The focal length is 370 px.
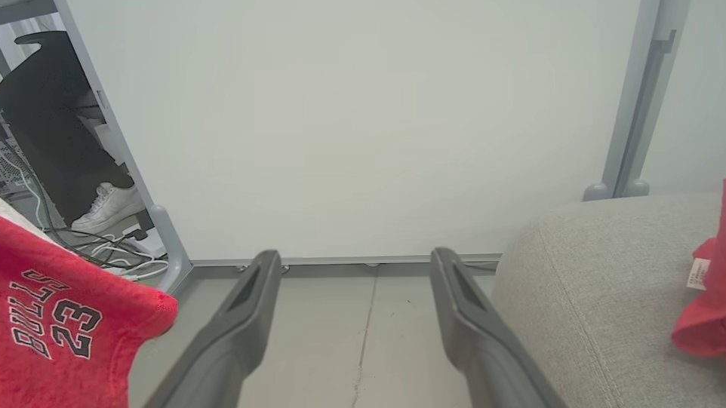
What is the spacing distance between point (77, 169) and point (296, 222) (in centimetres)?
98.9

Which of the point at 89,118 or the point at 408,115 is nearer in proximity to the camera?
the point at 408,115

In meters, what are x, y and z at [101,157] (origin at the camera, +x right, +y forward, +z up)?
(-0.987, 1.362, 0.174)

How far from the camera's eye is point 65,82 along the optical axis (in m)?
1.248

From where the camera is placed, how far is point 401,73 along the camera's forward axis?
0.680 meters

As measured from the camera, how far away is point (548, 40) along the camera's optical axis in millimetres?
634

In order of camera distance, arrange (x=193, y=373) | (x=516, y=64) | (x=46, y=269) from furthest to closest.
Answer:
(x=516, y=64)
(x=46, y=269)
(x=193, y=373)

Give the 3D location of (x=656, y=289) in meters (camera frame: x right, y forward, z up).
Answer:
(0.258, 0.322, -0.075)

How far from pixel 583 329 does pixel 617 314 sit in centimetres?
3.0

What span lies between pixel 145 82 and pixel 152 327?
24.68 inches

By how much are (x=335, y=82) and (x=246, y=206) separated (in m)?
0.353

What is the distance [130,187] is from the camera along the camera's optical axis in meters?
1.400

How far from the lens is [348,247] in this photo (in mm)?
883

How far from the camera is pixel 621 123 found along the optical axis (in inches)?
27.12

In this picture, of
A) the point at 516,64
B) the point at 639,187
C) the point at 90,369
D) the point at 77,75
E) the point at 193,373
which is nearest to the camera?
the point at 193,373

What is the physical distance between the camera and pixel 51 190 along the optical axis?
1.247 metres

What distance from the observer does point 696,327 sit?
0.803ft

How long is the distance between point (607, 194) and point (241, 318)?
2.792 ft

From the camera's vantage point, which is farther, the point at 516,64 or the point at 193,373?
the point at 516,64

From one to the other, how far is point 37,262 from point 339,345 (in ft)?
2.059

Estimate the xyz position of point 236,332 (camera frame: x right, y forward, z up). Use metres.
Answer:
(-0.027, 0.077, -0.028)

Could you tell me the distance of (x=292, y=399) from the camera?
26.07 inches

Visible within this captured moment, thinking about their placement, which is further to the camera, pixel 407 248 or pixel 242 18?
pixel 407 248
